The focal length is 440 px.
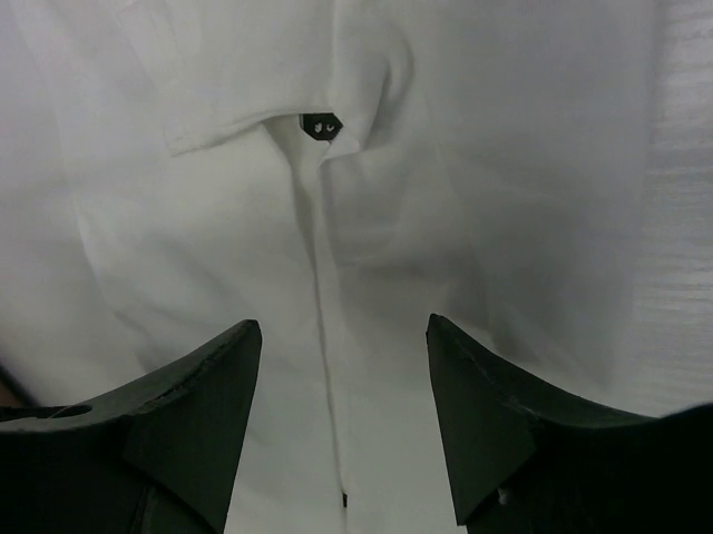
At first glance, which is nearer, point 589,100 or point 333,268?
point 589,100

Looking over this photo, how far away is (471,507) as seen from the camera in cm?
9.7

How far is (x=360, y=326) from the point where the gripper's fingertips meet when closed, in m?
0.031

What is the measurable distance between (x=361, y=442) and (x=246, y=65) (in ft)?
0.550

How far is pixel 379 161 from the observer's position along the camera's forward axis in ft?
0.483

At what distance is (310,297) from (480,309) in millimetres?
71

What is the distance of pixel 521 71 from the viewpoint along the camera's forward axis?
11.8 cm

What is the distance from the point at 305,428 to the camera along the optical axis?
223 mm

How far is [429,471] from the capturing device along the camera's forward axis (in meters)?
0.195

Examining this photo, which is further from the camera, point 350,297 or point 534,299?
point 350,297

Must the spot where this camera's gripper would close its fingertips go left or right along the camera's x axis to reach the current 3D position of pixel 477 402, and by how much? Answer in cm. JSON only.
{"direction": "right", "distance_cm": 3.0}

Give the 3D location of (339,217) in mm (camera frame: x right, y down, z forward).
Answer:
(-7, -19, 163)

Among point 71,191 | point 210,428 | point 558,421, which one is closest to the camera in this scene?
point 558,421

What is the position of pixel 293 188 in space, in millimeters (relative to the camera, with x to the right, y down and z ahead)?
(-25, -31, 166)

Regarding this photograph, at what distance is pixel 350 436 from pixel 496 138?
150 mm

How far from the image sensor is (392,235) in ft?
0.511

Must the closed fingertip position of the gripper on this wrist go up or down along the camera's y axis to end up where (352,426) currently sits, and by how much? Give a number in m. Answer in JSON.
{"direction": "down", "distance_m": 0.054}

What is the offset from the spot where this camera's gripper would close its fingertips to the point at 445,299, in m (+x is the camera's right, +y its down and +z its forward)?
(0.036, -0.009, 0.008)

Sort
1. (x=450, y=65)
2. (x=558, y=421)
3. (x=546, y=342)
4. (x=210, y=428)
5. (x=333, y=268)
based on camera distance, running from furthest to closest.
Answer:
(x=333, y=268)
(x=546, y=342)
(x=450, y=65)
(x=210, y=428)
(x=558, y=421)

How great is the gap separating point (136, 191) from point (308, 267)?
0.315ft

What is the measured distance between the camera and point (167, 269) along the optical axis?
0.221m

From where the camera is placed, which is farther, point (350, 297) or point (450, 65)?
point (350, 297)

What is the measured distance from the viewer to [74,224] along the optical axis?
24.4cm

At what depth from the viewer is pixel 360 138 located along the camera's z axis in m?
0.147

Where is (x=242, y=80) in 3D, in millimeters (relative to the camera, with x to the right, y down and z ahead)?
(-42, -68, 157)

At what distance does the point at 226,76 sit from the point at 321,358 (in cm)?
12.1

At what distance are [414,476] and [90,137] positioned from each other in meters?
0.219
